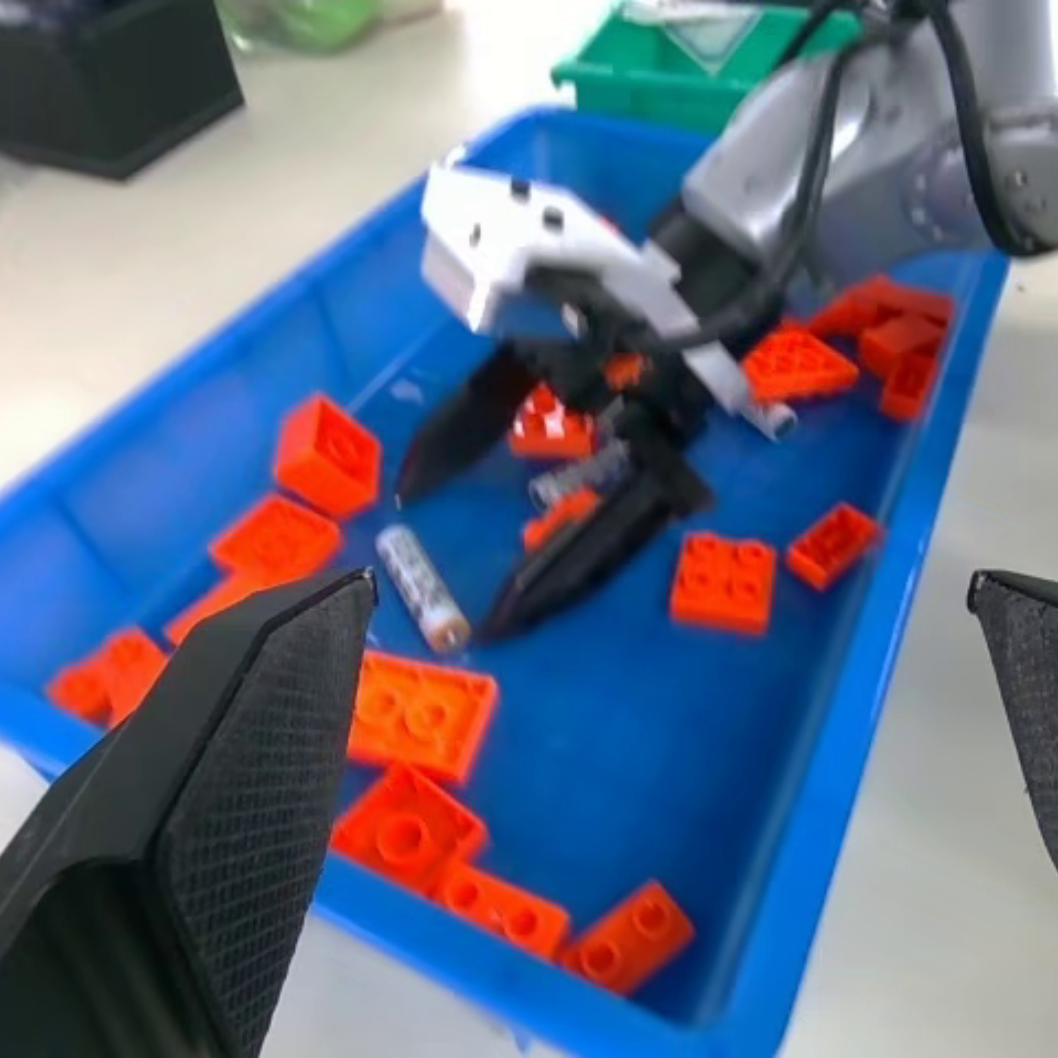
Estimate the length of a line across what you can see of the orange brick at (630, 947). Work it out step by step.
Real span ~ 1.6 cm
Opposite edges: (605, 917), (653, 975)
Apparent span = sqrt((653 - 605)**2 + (975 - 917)**2) = 75 px
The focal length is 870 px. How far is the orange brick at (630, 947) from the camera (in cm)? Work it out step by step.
Depth = focal length * real span / apparent span = 870 * 1.6 / 75 = 18.6 cm
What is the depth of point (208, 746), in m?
0.06
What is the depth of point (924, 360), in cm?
32.7
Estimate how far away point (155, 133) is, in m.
0.51
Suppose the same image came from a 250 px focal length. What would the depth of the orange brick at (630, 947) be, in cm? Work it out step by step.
Depth = focal length * real span / apparent span = 250 * 1.6 / 75 = 5.3 cm
